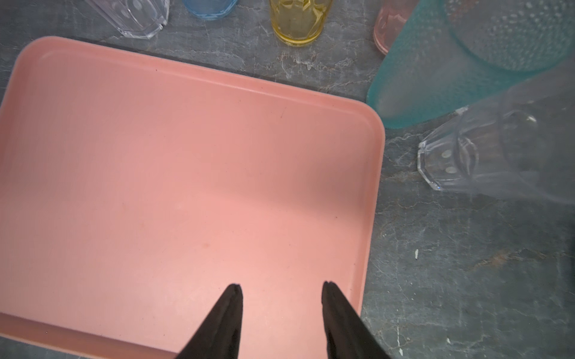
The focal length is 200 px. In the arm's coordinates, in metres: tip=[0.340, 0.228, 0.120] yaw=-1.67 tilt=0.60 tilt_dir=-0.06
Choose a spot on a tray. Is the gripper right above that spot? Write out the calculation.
Tray: at (184, 180)
Going straight down, the gripper lands at: (281, 246)
Gap right in the picture ~ -0.099 m
Gap up in the picture ~ 0.064 m
Picture right, in the arm's axes = (cos(yaw), sin(yaw)) = (cos(-1.67), sin(-1.67)) = (-0.099, -0.995)
Picture up, in the arm's axes = (-sin(yaw), cos(yaw)) = (0.995, -0.099)
Move = gap right * picture right + gap up * picture up = -0.099 * (-0.099, -0.995) + 0.064 * (0.995, -0.099) = (0.073, 0.092) m
New position = tip + move = (0.340, 0.228) + (0.073, 0.092) = (0.413, 0.320) m
Length of the move = sqrt(0.073**2 + 0.092**2) = 0.117 m
Lined up (within 0.02 m)? 0.117 >= 0.02, so no
